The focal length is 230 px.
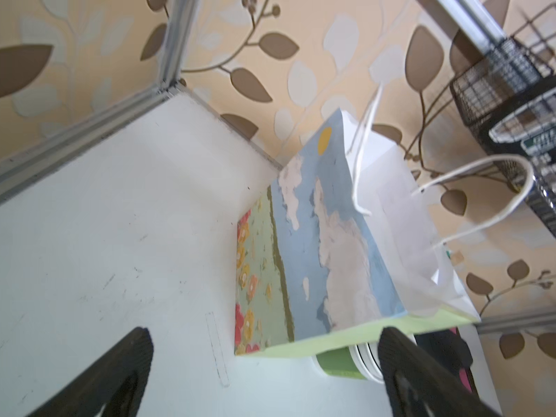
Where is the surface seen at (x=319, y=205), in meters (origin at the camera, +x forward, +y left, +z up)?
(0.257, -0.045, 0.003)

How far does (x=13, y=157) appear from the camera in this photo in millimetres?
324

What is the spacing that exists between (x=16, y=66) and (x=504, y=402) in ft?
4.113

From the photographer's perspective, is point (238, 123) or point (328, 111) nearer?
point (328, 111)

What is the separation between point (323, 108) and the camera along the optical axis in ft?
1.731

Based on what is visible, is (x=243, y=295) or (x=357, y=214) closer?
(x=357, y=214)

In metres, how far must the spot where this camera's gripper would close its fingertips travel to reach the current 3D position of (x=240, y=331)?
0.266

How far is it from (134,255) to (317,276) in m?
0.256

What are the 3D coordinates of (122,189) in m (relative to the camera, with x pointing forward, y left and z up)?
(0.352, 0.243, 0.028)

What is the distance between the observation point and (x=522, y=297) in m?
0.710

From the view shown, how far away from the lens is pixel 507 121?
339 millimetres

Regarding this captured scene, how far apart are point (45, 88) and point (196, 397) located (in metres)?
0.442

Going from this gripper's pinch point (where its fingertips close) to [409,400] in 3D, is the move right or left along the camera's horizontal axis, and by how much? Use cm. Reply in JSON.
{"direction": "right", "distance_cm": 4.9}

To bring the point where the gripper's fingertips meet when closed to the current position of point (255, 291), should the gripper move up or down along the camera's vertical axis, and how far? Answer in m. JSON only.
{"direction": "down", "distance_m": 0.057}

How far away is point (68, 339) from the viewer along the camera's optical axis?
9.54 inches

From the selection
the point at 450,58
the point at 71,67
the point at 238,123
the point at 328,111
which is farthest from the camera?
the point at 238,123

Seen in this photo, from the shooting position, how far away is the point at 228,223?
0.435m

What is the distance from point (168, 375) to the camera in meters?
0.277

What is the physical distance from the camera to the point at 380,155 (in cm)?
31.2

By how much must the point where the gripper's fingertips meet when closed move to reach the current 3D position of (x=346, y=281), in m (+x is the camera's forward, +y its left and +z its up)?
(0.104, -0.062, -0.006)

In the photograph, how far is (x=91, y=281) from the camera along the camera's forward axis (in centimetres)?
27.7

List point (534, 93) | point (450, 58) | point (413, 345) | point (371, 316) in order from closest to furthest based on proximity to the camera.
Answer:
point (413, 345), point (371, 316), point (534, 93), point (450, 58)

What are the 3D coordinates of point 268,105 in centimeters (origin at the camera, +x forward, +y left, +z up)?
(55.4, 2.3, 23.0)

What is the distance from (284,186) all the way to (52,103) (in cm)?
37.1

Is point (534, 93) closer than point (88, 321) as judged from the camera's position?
No

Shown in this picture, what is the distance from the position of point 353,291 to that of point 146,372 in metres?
0.152

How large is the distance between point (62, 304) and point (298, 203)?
293 millimetres
